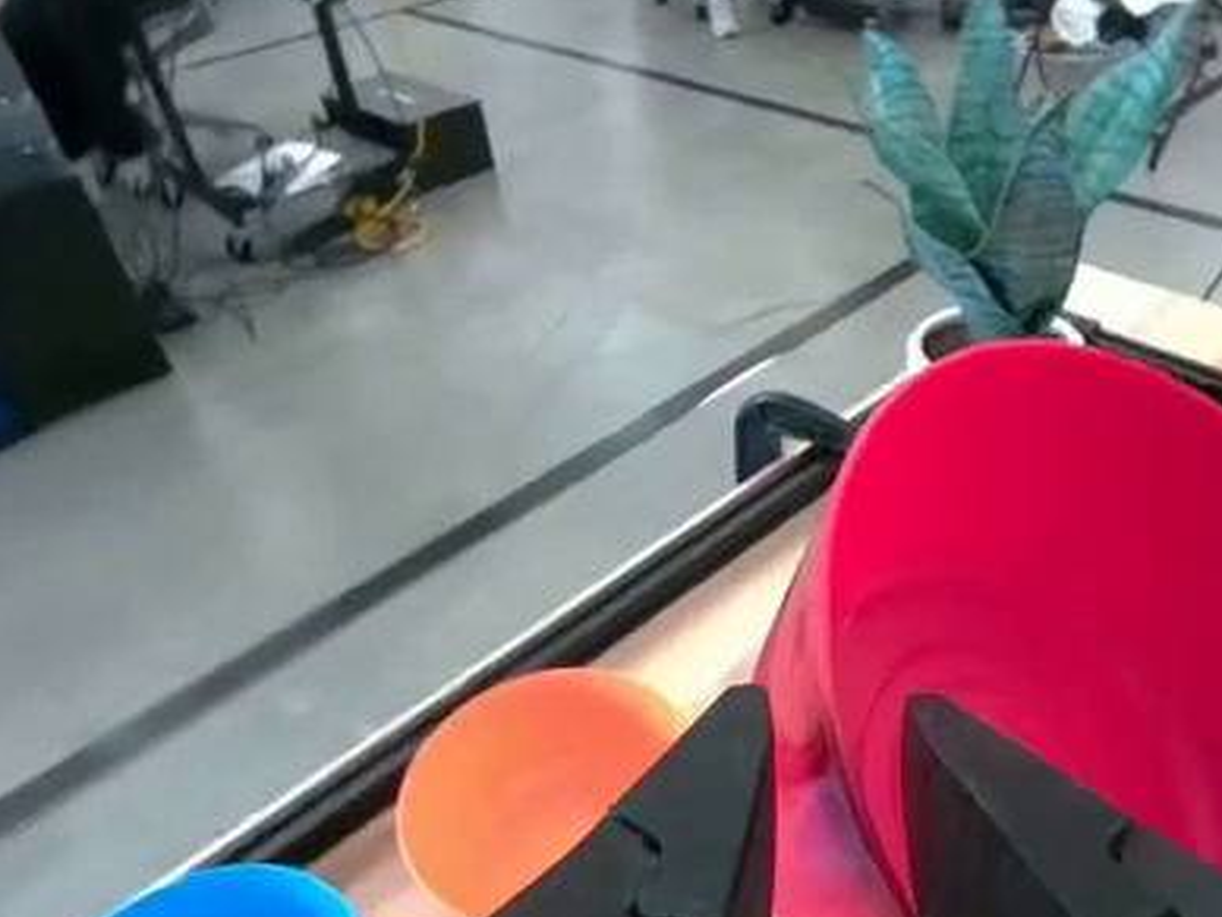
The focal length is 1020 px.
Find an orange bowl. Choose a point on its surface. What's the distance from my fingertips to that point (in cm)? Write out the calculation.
Where the fingertips would meet: pixel (846, 736), depth ≈ 11.0 cm
Orange bowl: pixel (549, 742), depth ≈ 43.9 cm
Ahead = object depth − fingertip depth = 43.9 − 11.0 = 32.9 cm
Right of the fingertips ≈ -9.7 cm
Down from the fingertips ≈ 6.0 cm
Distance = √(ahead² + right² + down²) = √(32.9² + (-9.7)² + 6.0²) = 34.8 cm
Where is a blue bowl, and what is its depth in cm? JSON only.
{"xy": [234, 905], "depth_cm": 36.7}
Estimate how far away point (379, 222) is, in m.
3.00
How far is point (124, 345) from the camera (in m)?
2.39
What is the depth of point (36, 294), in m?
2.21
